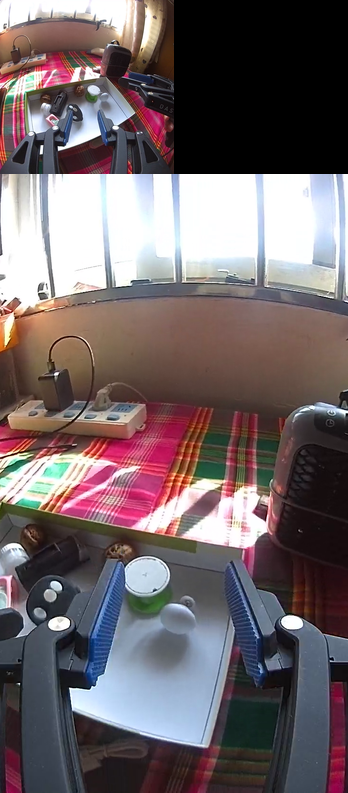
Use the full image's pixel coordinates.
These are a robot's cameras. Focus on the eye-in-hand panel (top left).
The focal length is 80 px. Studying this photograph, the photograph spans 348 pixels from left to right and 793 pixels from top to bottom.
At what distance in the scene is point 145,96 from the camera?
86 millimetres

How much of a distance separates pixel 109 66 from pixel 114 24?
1.624 feet

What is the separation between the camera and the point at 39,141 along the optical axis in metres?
0.058

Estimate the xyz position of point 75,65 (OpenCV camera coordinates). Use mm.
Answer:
(-53, -98, 359)

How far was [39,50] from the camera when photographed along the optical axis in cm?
40.7

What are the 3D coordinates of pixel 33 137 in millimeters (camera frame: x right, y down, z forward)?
(-50, 47, 55)

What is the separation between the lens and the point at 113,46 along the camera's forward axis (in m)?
0.245

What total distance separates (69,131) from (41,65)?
0.328m

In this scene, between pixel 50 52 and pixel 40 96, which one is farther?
pixel 50 52

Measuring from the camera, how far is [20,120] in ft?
0.456

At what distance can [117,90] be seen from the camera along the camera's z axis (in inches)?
9.01

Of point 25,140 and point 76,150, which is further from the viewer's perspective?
point 76,150

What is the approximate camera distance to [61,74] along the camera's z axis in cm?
28.4

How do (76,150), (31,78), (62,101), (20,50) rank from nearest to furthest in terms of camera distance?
(76,150), (62,101), (31,78), (20,50)

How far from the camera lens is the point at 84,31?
0.451 m

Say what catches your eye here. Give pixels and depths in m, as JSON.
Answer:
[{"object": "plaid cloth", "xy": [61, 69], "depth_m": 0.313}, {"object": "black oval disc", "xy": [76, 113], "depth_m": 0.169}, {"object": "white cap", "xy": [45, 107], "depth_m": 0.156}, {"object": "black holder", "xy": [59, 103], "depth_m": 0.174}, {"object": "white tray", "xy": [119, 105], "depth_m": 0.226}]

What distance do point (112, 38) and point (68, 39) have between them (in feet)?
1.142

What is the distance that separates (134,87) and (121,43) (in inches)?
20.06
